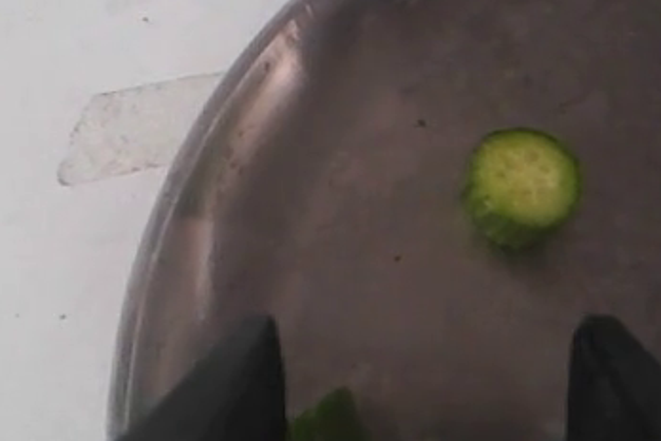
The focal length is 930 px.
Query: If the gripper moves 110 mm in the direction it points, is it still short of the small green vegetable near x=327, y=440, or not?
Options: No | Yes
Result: No
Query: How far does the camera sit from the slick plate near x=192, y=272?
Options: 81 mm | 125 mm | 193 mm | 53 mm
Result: 193 mm
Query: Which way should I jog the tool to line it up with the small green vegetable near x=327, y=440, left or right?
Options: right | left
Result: left
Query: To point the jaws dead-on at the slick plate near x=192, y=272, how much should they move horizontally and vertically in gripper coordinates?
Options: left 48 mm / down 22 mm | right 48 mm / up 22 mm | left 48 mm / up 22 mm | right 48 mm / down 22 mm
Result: left 48 mm / down 22 mm
